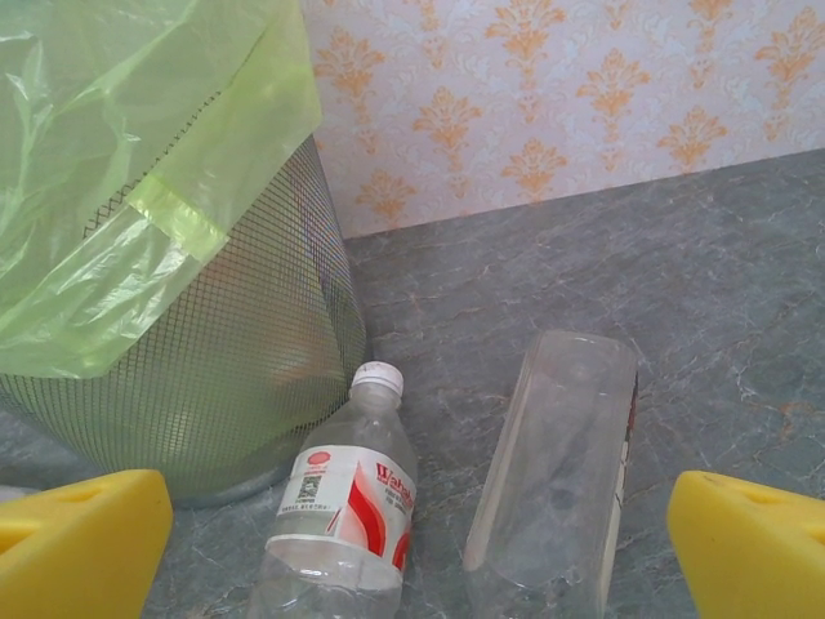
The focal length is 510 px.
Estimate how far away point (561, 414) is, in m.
0.247
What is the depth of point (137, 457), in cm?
28.0
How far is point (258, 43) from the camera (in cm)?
18.5
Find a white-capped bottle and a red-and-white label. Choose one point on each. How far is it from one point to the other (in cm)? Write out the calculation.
White-capped bottle: at (339, 542), depth ≈ 22.4 cm
Red-and-white label: at (351, 486), depth ≈ 24.1 cm
Difference in the image plane ≈ 1.9 cm
Depth difference = 24.1 - 22.4 = 1.7 cm
Straight-line distance = √(difference in the image plane² + depth difference²) = √(1.9² + 1.7²) = 2.5 cm
